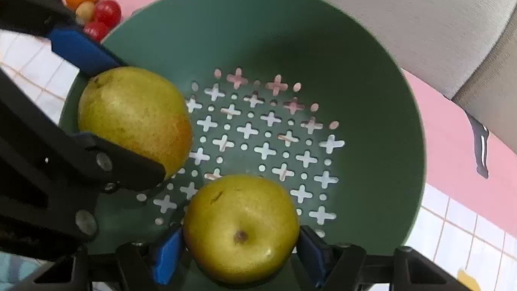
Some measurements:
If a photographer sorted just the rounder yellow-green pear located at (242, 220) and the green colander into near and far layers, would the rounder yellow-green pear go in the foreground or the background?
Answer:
the foreground
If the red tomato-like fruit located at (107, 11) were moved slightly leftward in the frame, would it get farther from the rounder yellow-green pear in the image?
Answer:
yes
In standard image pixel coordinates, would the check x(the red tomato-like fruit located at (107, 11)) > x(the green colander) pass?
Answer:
no
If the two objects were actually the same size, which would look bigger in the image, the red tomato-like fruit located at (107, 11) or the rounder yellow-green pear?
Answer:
the rounder yellow-green pear
